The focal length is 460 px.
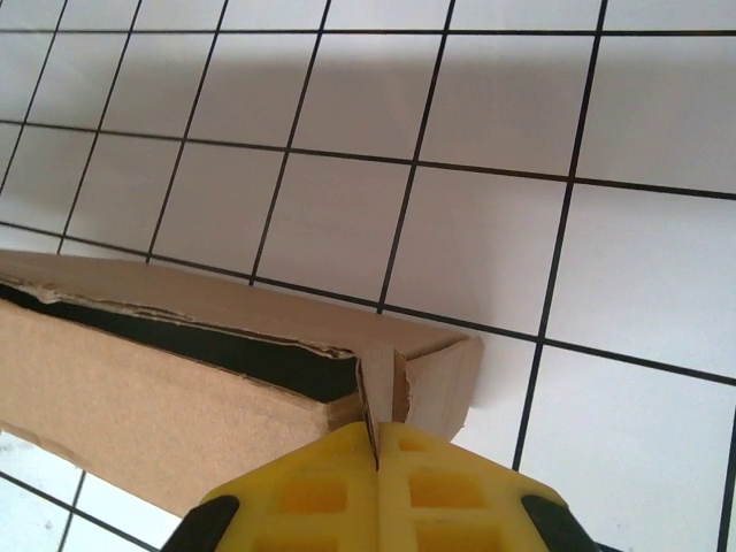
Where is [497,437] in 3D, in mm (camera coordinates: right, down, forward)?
(75, 91, 262)

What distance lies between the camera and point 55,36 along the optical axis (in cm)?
45.3

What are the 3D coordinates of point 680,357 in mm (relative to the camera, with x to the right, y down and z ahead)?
(168, 41, 242)

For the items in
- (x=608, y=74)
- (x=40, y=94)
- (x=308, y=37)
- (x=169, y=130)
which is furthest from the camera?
(x=40, y=94)

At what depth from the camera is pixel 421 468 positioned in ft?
0.23

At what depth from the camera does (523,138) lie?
0.951 feet

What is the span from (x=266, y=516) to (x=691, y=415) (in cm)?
25.8

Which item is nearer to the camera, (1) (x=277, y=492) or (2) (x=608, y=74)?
(1) (x=277, y=492)

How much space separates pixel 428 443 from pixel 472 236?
22.3 cm

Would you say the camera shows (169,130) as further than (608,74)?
Yes

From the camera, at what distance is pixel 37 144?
0.43 meters

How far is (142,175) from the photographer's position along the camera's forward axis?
38.3 centimetres

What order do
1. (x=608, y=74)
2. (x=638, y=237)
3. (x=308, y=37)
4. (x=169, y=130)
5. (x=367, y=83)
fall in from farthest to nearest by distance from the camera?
(x=169, y=130), (x=308, y=37), (x=367, y=83), (x=608, y=74), (x=638, y=237)

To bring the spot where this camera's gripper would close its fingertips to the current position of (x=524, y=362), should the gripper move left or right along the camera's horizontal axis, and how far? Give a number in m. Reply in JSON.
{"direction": "right", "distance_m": 0.090}

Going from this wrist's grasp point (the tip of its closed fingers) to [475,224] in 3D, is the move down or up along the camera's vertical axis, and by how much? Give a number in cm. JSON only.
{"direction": "up", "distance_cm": 7.0}

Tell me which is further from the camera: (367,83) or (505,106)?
(367,83)

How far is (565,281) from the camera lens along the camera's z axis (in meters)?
0.27

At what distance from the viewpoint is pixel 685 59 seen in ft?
0.88

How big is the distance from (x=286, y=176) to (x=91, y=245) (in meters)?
0.19

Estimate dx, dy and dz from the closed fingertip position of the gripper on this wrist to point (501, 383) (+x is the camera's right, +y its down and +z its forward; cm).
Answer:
(7.7, 2.6, 17.4)

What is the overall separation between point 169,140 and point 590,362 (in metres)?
0.36

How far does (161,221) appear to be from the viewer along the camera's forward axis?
0.37m

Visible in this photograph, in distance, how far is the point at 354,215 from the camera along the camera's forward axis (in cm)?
31.6

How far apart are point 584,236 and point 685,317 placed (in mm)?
69

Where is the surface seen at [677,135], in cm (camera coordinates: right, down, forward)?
(18.1, -8.5, 26.3)

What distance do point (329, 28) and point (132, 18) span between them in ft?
0.69

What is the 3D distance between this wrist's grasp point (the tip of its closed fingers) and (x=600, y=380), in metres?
0.20
